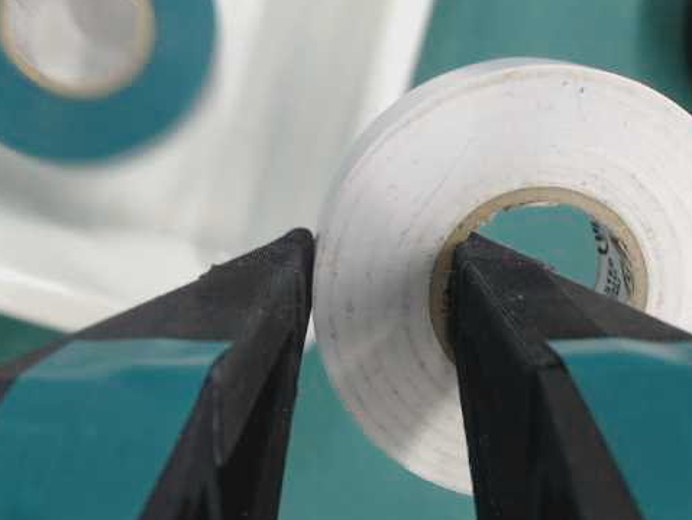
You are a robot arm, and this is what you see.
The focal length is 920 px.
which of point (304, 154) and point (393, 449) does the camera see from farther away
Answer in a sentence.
Depth comparison of point (304, 154) and point (393, 449): the farther is point (304, 154).
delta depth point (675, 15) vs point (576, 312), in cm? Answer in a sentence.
The difference in camera distance, point (675, 15) minus point (576, 312), is 18.7 cm.
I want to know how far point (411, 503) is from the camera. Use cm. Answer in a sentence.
From the viewpoint of this photo, point (411, 503) is 25.8 cm away.
